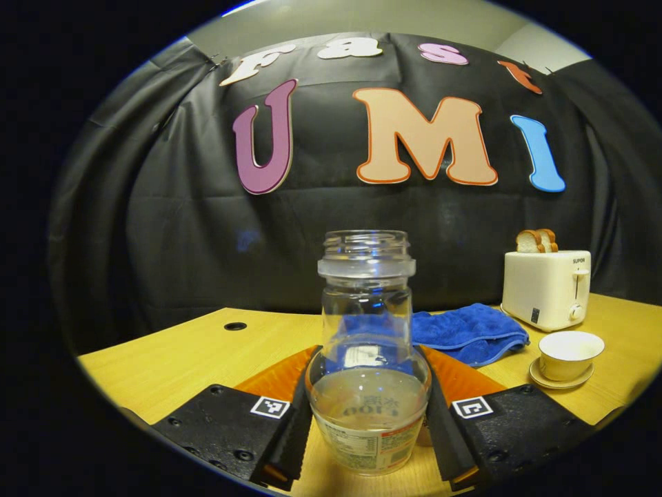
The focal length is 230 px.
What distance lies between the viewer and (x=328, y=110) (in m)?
0.470

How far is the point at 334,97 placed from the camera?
46.5cm

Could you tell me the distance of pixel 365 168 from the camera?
46.2 centimetres

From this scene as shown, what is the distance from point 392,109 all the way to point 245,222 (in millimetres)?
498

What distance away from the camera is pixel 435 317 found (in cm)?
34.6

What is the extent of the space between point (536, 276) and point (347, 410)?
1.319 feet

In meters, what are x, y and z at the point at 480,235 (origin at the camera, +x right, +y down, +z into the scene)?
(0.341, -0.036, 0.423)

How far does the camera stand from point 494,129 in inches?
14.83

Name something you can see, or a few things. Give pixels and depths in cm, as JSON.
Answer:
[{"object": "yellow wooden table", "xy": [205, 345], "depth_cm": 35.2}]

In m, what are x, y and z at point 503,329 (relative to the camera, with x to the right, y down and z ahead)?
(0.256, 0.142, 0.237)

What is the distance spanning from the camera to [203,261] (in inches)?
23.04

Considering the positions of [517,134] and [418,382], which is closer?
[418,382]

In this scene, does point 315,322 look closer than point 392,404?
No

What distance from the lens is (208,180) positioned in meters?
0.572

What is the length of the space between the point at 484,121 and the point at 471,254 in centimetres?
41.4

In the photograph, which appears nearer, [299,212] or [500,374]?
[500,374]

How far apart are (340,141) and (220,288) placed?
561 mm

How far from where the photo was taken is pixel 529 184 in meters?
0.366
